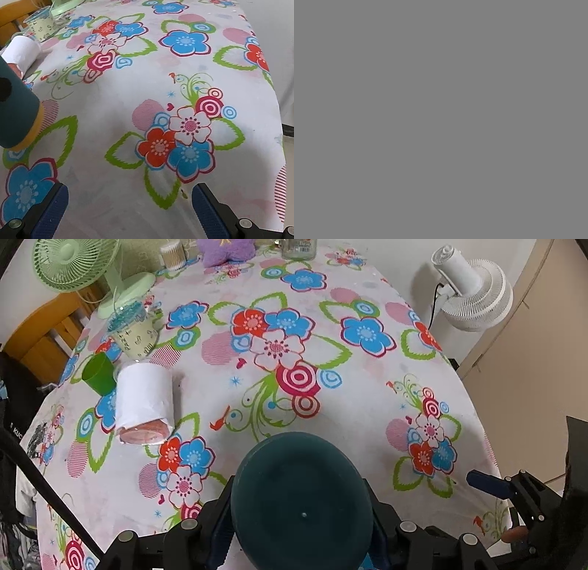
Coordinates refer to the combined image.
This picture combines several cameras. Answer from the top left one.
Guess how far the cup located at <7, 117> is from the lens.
Looks like 11.6 cm.
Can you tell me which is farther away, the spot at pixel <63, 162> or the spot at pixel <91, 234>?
The spot at pixel <63, 162> lies farther out.
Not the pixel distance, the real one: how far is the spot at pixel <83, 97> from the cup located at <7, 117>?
I get 10.6 cm.
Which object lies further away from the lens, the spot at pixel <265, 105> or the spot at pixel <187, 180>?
The spot at pixel <265, 105> is farther.
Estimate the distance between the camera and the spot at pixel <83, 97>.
21.4 cm, roughly.
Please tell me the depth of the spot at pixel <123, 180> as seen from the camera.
I'd say 14.6 cm.
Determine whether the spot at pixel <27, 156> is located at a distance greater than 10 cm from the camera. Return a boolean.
True
